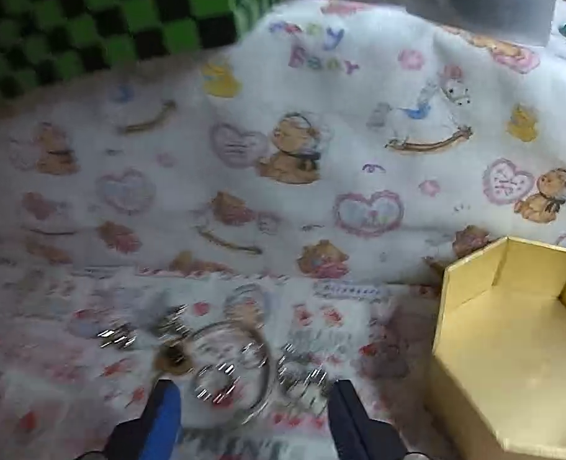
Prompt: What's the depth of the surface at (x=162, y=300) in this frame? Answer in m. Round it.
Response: 0.22 m

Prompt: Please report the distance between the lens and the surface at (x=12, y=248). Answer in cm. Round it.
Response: 25 cm

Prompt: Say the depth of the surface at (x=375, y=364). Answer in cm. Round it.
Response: 18 cm

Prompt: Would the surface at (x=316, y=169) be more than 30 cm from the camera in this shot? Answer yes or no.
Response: no

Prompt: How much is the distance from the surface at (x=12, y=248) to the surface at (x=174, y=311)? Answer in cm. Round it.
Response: 16 cm

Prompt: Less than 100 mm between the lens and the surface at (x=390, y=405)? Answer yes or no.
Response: no

